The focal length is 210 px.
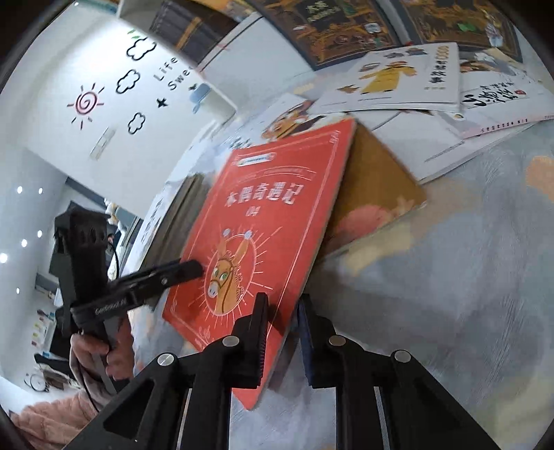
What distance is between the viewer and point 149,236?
30.3 centimetres

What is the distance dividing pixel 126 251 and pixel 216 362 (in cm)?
187.5

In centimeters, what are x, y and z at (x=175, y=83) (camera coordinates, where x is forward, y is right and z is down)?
(123.7, -86.9, -135.1)

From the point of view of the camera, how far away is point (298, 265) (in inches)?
5.23

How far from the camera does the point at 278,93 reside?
0.375m

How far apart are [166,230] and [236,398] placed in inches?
9.80

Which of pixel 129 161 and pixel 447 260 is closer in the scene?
pixel 447 260

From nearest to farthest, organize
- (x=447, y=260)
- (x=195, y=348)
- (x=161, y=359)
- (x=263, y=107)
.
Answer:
(x=161, y=359)
(x=447, y=260)
(x=195, y=348)
(x=263, y=107)

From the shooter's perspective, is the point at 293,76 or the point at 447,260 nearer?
the point at 447,260

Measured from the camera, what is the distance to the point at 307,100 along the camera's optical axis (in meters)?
0.245

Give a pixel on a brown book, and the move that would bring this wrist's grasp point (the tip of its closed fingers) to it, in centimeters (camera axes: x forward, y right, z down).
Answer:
(374,193), offset (-0.1, 6.1, -7.0)

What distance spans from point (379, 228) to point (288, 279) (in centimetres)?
6.5

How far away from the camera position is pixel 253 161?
225 millimetres

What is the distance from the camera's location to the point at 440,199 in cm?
9.7

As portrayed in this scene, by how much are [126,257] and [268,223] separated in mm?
1814

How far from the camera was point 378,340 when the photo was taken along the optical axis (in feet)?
0.304

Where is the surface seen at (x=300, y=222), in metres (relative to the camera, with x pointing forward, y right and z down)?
(0.147, 0.014, -0.016)

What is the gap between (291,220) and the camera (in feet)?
0.501
